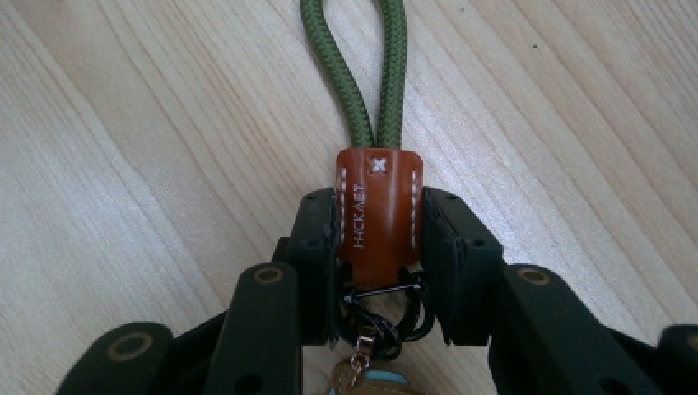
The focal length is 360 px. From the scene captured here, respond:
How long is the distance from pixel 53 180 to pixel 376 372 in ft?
0.388

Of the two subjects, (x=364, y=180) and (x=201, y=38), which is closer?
(x=364, y=180)

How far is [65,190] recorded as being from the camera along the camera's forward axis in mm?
114

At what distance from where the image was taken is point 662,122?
11.1 cm

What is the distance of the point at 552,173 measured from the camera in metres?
0.111

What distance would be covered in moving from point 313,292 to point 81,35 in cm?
11.6

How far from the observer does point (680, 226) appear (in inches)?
4.33

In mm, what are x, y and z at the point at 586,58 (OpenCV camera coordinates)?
(76, -44, 113)

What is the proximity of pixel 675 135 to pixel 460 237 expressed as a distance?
9.3 cm

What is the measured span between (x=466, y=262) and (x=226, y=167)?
79 mm

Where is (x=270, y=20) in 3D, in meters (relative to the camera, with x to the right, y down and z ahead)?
(-0.025, -0.057, 0.115)

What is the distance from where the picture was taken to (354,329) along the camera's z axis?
0.338ft

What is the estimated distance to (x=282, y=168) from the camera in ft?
0.371

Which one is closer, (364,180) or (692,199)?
(364,180)

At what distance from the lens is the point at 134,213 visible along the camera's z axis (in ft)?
0.372

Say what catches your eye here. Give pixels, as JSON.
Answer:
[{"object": "keyring", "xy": [379, 214]}]

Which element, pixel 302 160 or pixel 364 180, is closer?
pixel 364 180

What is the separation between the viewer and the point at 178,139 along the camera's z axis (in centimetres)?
11.4
